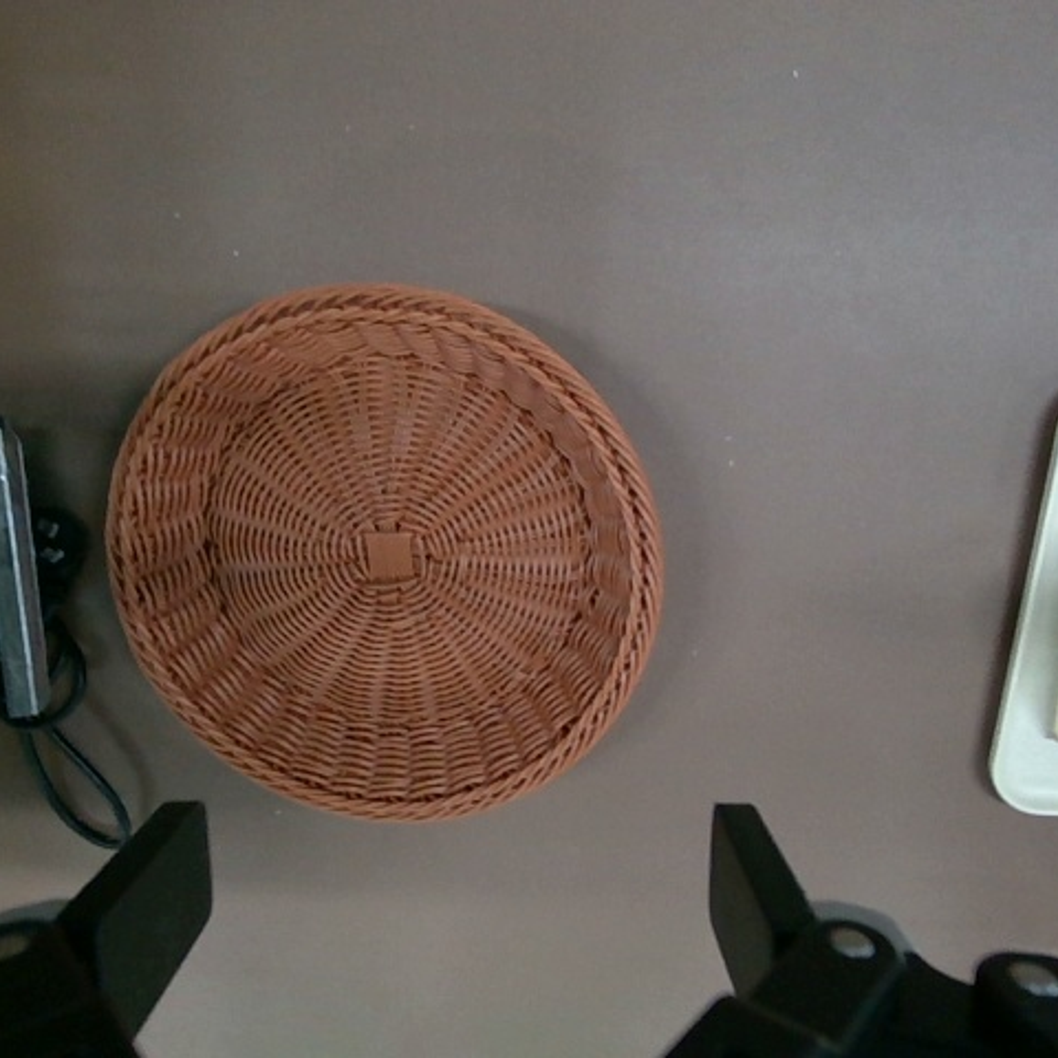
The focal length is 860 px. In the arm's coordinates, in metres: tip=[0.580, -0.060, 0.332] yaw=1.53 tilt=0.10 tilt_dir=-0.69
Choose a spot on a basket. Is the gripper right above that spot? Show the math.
Basket: at (384, 541)
Going straight down, the gripper lands at: (539, 494)
Gap right in the image ~ -0.089 m
Gap up in the image ~ -0.027 m
Image right, in the arm's axes = (cos(yaw), sin(yaw)) = (cos(1.53), sin(1.53)) = (0.041, 0.999)
Image up, in the arm's axes = (-sin(yaw), cos(yaw)) = (-0.999, 0.041)
Move = gap right * image right + gap up * image up = -0.089 * (0.041, 0.999) + (-0.027) * (-0.999, 0.041) = (0.023, -0.090) m
New position = tip + move = (0.580, -0.060) + (0.023, -0.090) = (0.603, -0.150) m
Length of the move = sqrt(0.023**2 + (-0.090)**2) = 0.093 m
Lined up (within 0.02 m)? 0.093 >= 0.02, so no
